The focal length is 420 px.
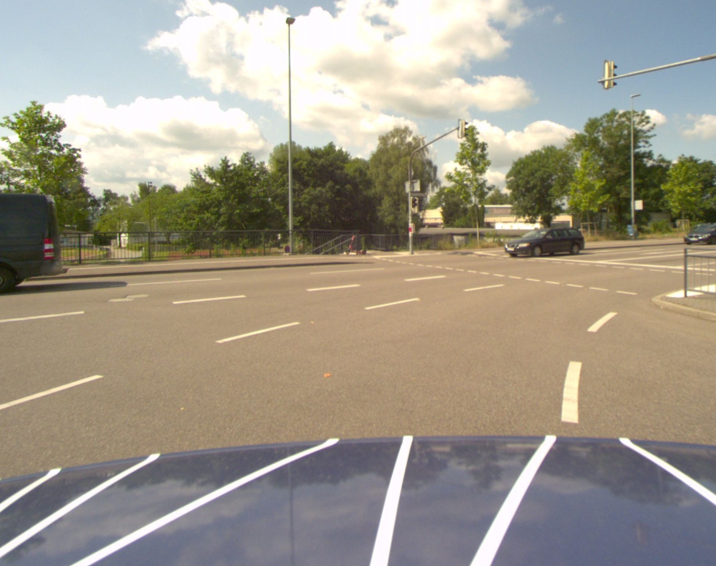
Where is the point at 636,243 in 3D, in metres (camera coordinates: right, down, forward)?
(20.05, -2.69, 27.89)

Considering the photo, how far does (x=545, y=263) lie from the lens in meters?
17.1

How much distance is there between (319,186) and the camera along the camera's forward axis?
52014 millimetres

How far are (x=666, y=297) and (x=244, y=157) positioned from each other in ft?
158

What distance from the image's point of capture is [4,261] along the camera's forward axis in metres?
12.1

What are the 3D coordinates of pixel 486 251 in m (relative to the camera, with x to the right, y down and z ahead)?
(7.79, -1.85, 24.47)

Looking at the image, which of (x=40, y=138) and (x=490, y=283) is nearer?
(x=490, y=283)

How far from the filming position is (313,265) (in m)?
18.7

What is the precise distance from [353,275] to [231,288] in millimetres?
4404

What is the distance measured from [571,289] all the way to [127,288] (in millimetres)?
12574

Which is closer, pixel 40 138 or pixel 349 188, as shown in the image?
pixel 40 138

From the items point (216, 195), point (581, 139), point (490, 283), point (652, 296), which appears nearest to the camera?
point (652, 296)

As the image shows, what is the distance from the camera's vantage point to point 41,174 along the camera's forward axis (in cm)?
1965

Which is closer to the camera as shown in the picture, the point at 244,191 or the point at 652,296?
the point at 652,296

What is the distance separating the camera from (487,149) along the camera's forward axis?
2774 cm

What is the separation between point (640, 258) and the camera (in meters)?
18.4

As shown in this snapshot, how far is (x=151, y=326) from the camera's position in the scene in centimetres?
811

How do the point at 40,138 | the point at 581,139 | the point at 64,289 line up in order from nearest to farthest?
1. the point at 64,289
2. the point at 40,138
3. the point at 581,139

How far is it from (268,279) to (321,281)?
2.02 metres

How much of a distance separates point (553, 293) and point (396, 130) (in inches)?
1923

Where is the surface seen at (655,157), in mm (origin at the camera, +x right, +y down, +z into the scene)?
(41238, -17080, 52043)

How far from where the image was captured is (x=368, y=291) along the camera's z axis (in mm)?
11440

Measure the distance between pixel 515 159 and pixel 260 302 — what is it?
195 ft
